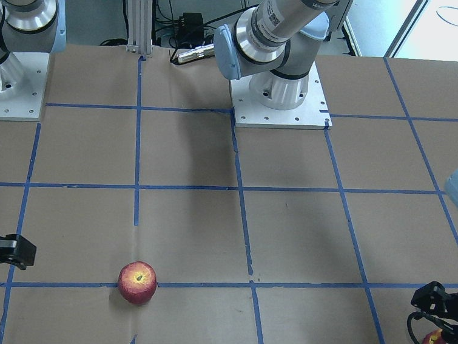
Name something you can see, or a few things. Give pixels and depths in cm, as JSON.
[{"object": "aluminium frame post", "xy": [139, 13], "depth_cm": 109.2}]
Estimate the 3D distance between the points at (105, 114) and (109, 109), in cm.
1.9
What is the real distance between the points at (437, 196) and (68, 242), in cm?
85.8
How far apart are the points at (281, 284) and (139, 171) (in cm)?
40.7
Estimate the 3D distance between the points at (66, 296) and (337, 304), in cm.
54.4
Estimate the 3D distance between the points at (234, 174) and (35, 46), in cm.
53.7
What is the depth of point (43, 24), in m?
0.890
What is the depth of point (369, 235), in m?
0.937
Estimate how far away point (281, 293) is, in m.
0.860
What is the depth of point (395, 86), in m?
1.174
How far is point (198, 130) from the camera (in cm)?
106.4
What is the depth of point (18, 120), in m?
1.047
